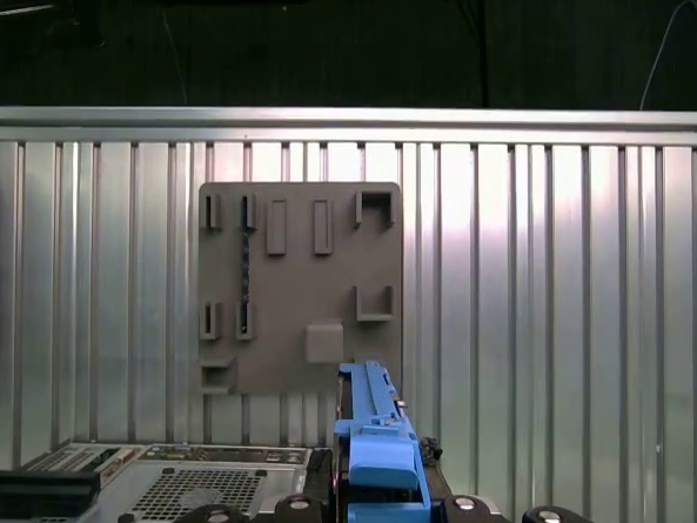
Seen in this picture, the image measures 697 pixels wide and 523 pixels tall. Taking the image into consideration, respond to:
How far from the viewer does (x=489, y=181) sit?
48.8 cm

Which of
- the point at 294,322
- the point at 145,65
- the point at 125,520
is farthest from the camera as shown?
the point at 145,65

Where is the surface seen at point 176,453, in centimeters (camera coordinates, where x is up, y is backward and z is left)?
(-18.2, -43.2, 16.3)

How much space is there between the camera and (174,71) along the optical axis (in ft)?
4.219

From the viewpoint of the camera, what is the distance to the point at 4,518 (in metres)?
0.313

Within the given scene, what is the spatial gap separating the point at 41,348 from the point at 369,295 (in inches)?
13.49

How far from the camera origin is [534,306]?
484mm

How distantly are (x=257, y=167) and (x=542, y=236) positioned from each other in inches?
11.97

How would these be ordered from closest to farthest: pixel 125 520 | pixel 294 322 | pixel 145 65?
pixel 125 520 → pixel 294 322 → pixel 145 65

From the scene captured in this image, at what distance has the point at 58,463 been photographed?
403 mm

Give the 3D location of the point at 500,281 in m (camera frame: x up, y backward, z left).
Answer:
(-0.021, -0.484, -0.157)

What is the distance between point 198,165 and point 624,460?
1.776 ft

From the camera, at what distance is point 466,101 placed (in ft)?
4.196

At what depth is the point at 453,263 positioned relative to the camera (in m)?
0.484

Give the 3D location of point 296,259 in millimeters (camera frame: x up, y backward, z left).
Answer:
(2, -466, 52)

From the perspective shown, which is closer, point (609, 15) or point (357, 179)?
point (357, 179)

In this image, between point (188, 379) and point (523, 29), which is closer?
point (188, 379)

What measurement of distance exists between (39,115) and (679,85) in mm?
1529

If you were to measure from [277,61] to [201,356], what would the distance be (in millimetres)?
1047

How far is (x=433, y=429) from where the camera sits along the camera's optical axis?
476 millimetres

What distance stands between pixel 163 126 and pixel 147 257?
0.139 m

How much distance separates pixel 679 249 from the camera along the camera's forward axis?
490 millimetres

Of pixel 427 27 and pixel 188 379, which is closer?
pixel 188 379
